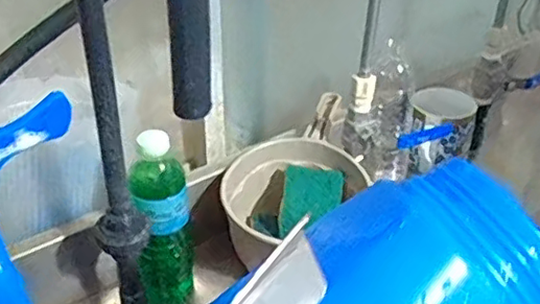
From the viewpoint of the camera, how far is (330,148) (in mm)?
767

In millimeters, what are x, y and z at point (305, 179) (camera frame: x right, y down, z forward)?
(43, 33, 759)

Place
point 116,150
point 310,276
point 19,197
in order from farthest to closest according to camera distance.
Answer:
point 19,197 → point 116,150 → point 310,276

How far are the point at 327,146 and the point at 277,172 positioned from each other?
0.070m

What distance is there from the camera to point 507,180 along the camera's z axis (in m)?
1.247

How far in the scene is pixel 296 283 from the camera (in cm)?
33.8

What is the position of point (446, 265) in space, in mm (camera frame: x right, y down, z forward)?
(85, 55, 304)

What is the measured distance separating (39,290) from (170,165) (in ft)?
0.643

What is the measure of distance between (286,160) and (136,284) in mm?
248

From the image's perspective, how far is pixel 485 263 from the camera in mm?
312

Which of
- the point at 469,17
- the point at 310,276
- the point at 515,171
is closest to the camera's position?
the point at 310,276

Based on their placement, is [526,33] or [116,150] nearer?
[116,150]

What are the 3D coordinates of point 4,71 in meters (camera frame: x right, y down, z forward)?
(-0.262, -0.080, 0.606)

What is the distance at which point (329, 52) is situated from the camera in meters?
1.245

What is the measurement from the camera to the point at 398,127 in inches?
33.90

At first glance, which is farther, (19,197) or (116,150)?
(19,197)

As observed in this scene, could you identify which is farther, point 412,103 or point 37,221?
point 412,103

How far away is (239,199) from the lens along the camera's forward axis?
765 millimetres

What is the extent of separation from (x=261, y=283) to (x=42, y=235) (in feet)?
1.137

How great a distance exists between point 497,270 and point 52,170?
1.517ft

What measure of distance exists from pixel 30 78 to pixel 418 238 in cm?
52.2

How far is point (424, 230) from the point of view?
316mm

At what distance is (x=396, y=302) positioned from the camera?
0.297m
